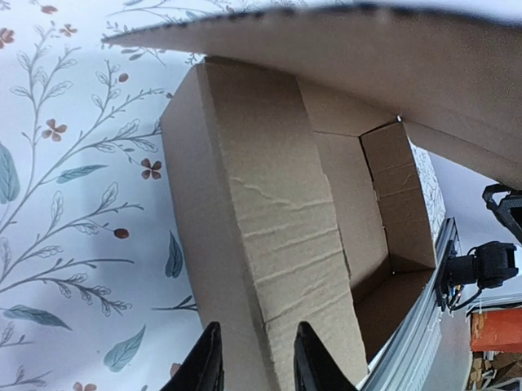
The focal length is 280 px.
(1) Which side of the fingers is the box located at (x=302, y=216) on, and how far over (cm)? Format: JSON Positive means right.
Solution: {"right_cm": 2.0}
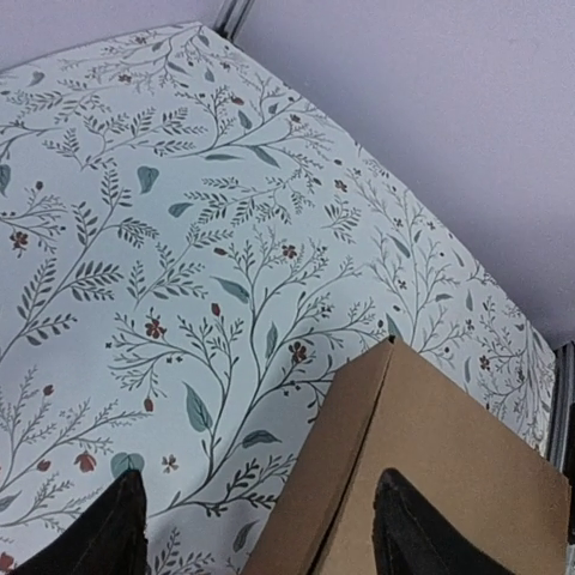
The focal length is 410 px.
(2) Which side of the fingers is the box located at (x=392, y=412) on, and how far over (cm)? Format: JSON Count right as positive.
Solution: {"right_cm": 7.7}
